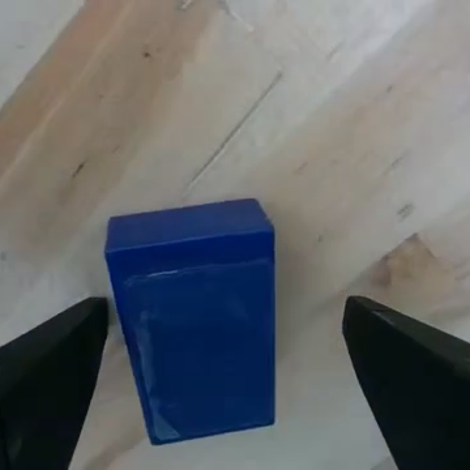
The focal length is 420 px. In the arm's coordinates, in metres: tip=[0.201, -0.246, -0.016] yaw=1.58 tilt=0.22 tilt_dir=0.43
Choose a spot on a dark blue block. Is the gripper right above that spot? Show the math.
Dark blue block: at (189, 255)
Going straight down, the gripper lands at: (225, 312)
Error right in the picture ~ -0.010 m
Error up in the picture ~ 0.025 m
Picture right, in the arm's axes = (cos(yaw), sin(yaw)) = (cos(1.58), sin(1.58)) = (-0.009, 1.000)
Picture up, in the arm's axes = (-sin(yaw), cos(yaw)) = (-1.000, -0.009)
Move = error right * picture right + error up * picture up = -0.010 * (-0.009, 1.000) + 0.025 * (-1.000, -0.009) = (-0.025, -0.010) m
Goal = tip + move = (0.201, -0.246) + (-0.025, -0.010) = (0.176, -0.256) m
Length of the move = sqrt((-0.025)**2 + (-0.010)**2) = 0.027 m
Lined up (within 0.02 m)? 0.027 >= 0.02, so no
